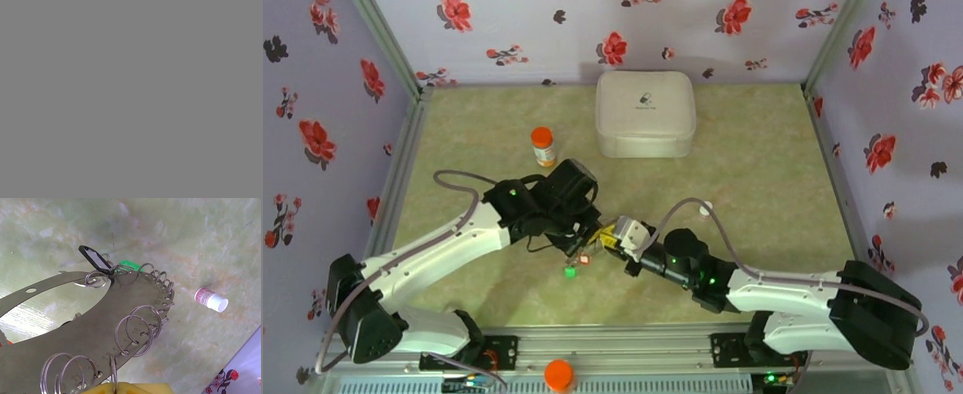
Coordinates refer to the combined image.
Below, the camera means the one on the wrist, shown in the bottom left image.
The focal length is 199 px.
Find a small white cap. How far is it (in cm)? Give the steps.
Position in the image: (211, 299)
Endpoints: (208, 298), (226, 307)
Apparent span = √((226 - 208)² + (307 - 298)²) = 20 px
Physical span ≈ 3.3 cm
Depth = focal length × physical span / apparent span = 199 × 3.3 / 20 = 32.8 cm
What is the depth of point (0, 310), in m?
0.211
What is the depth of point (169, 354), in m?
0.423
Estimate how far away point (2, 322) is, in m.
0.223
